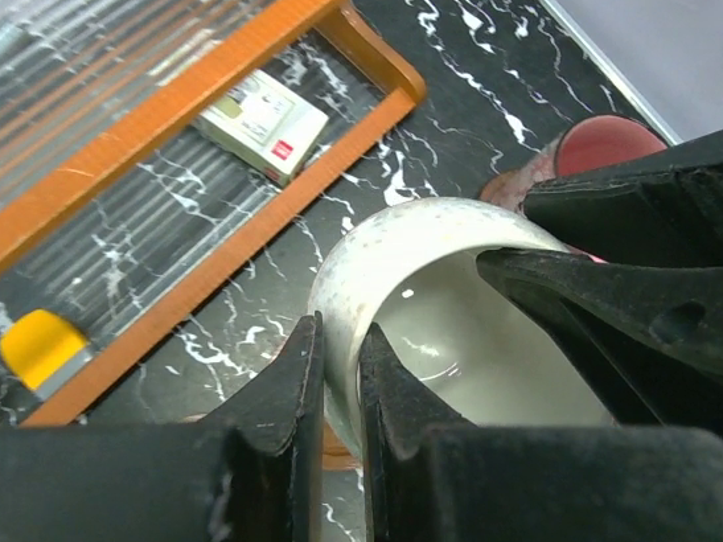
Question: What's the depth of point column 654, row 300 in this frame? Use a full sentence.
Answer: The range from the camera to point column 654, row 300 is 9.1 cm.

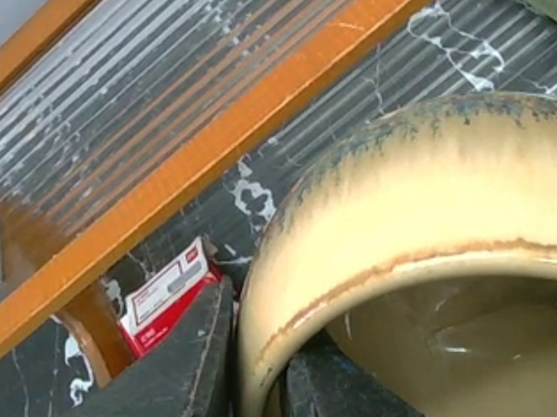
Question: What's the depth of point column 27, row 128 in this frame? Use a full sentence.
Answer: The range from the camera to point column 27, row 128 is 35.2 cm.

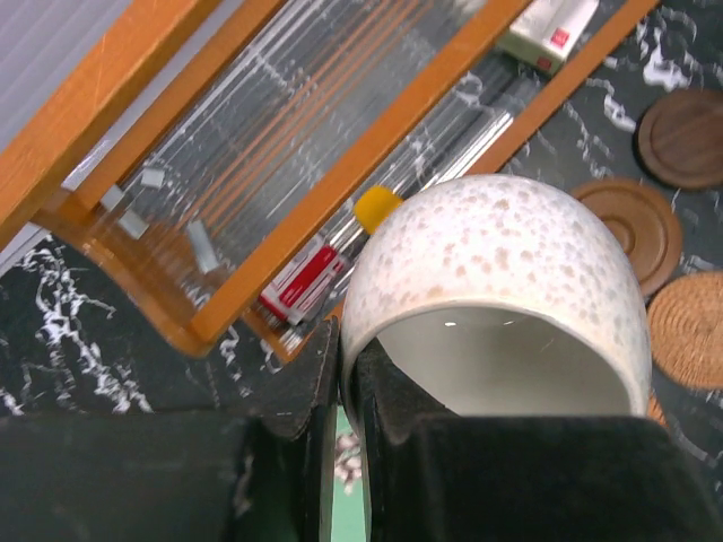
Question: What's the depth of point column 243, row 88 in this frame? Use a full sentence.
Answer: The range from the camera to point column 243, row 88 is 45.3 cm.

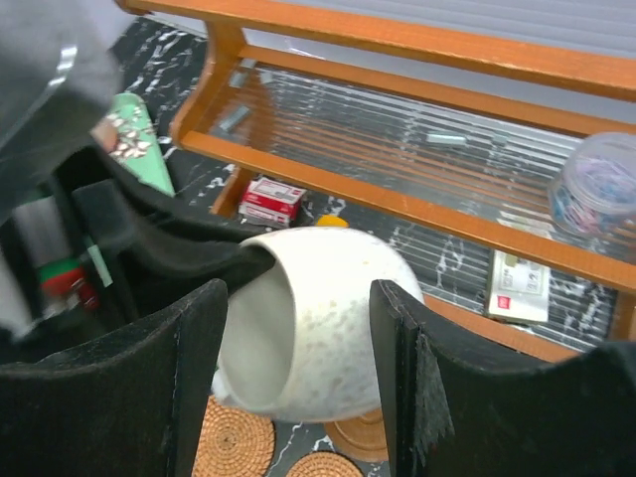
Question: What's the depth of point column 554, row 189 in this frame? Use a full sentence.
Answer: The range from the camera to point column 554, row 189 is 30.0 cm.

